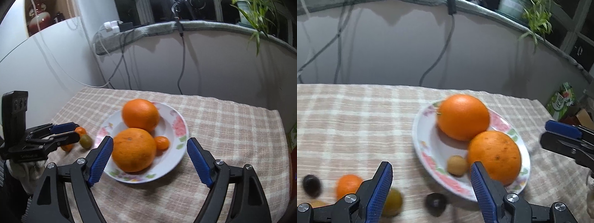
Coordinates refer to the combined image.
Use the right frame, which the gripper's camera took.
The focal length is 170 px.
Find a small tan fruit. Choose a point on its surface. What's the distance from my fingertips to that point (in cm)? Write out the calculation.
Where the fingertips would meet: pixel (431, 164), depth: about 13.1 cm
Small tan fruit: pixel (457, 165), depth: about 19.4 cm
Forward = object depth - fingertip depth = 19.4 - 13.1 = 6.3 cm
Right of the fingertips: about 3.1 cm
Down from the fingertips: about 1.8 cm
Straight-line distance = sqrt(forward^2 + right^2 + down^2) = sqrt(6.3^2 + 3.1^2 + 1.8^2) = 7.2 cm
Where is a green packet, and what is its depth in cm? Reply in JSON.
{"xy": [560, 100], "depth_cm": 68.2}
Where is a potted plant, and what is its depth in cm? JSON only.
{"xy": [526, 3], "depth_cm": 40.4}
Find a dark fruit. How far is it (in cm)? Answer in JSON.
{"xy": [435, 203], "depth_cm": 15.9}
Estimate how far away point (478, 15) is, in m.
0.391
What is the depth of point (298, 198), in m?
0.127
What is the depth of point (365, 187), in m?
0.085
